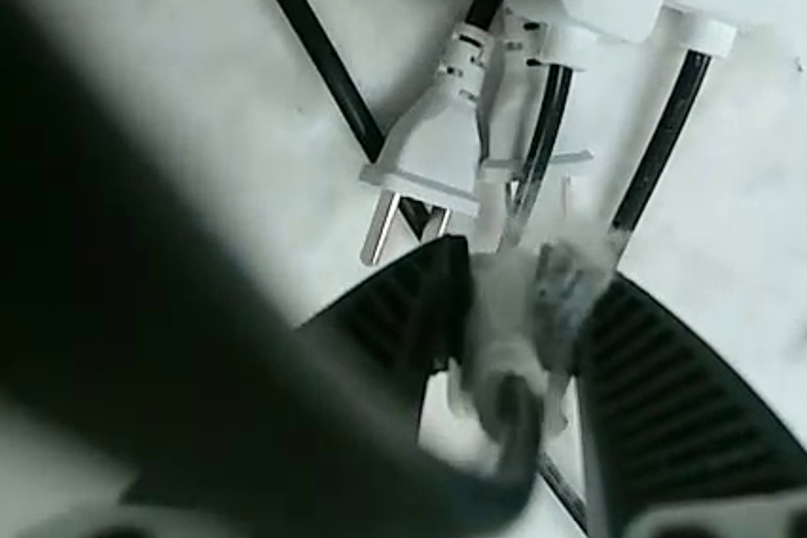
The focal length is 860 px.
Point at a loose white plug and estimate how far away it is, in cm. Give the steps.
Location: (429, 152)
Edge pixels: (387, 141), (481, 151)
Apparent size = √((481 − 387)² + (151 − 141)²) = 95 px
Physical size ≈ 1.9 cm
Distance from the camera = focal length × physical size ÷ apparent size = 860 × 1.9 ÷ 95 = 17.2 cm
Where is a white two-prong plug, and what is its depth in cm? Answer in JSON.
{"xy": [533, 296], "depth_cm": 12.1}
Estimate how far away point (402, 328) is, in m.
0.111
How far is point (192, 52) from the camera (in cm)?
17.7
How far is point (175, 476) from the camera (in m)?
0.083
